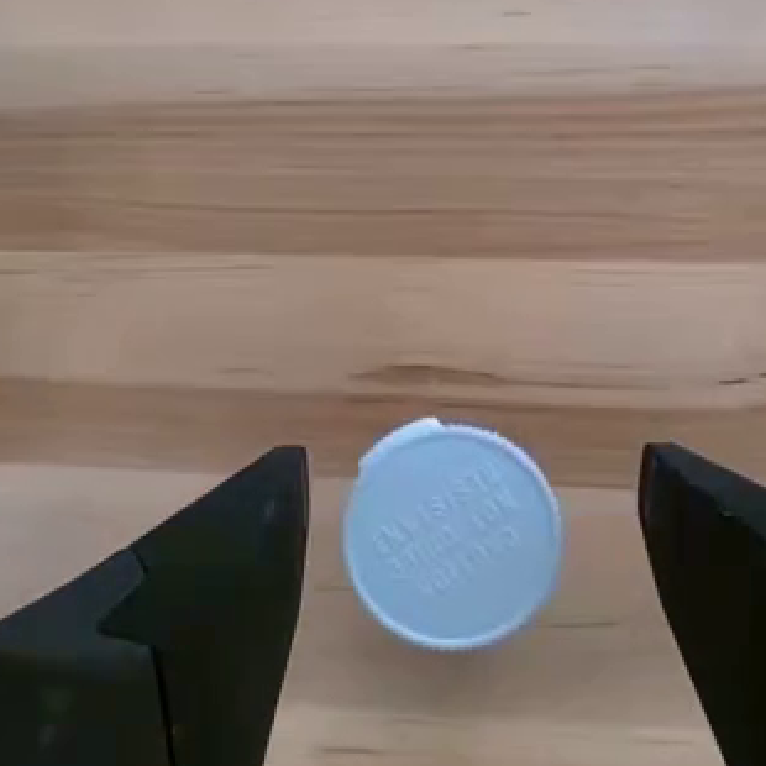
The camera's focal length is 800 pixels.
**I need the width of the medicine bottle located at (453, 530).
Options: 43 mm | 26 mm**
26 mm

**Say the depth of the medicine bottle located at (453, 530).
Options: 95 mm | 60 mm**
95 mm

